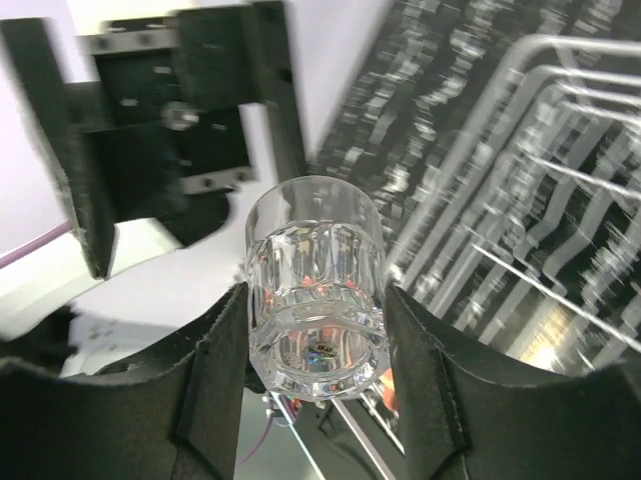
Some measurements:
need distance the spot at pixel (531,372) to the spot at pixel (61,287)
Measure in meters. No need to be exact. 0.38 m.
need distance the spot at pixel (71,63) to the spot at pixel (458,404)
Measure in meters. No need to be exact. 0.70 m.
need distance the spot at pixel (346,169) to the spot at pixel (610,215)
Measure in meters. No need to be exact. 0.41 m.
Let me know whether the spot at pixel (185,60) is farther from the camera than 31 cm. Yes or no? No.
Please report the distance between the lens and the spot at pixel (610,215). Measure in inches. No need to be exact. 15 in.
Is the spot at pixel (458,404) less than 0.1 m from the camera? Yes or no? Yes.
